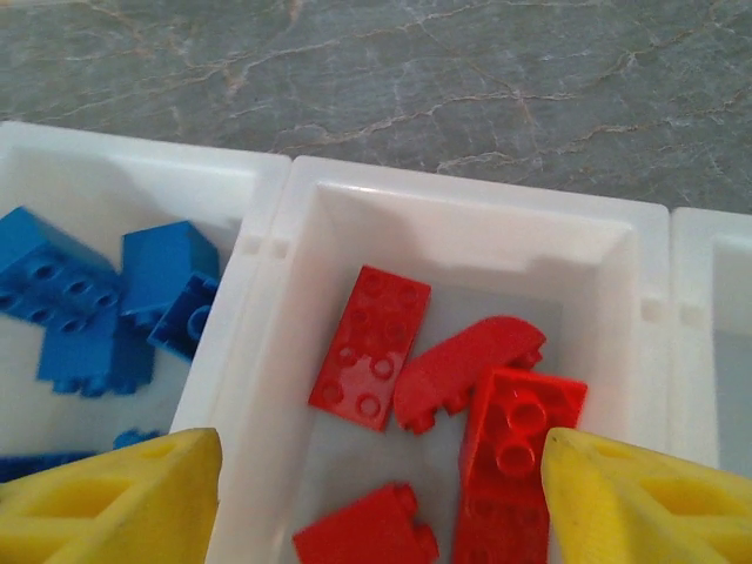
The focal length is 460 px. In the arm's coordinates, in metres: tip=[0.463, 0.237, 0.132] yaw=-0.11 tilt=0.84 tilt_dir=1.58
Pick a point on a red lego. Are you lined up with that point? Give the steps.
Red lego: pixel (440, 378)
Where the gripper would land if it went straight down: (413, 457)
Gap right in the image ~ 0.012 m
Gap up in the image ~ 0.026 m
Image right, in the arm's axes = (cos(yaw), sin(yaw)) = (cos(-0.11), sin(-0.11)) = (0.994, -0.110)
Image up, in the arm's axes = (-sin(yaw), cos(yaw)) = (0.110, 0.994)
Move = gap right * image right + gap up * image up = 0.012 * (0.994, -0.110) + 0.026 * (0.110, 0.994) = (0.015, 0.025) m
New position = tip + move = (0.463, 0.237) + (0.015, 0.025) = (0.478, 0.262) m
Length of the move = sqrt(0.015**2 + 0.025**2) = 0.029 m
Lined up (within 0.02 m)? 0.029 >= 0.02, so no
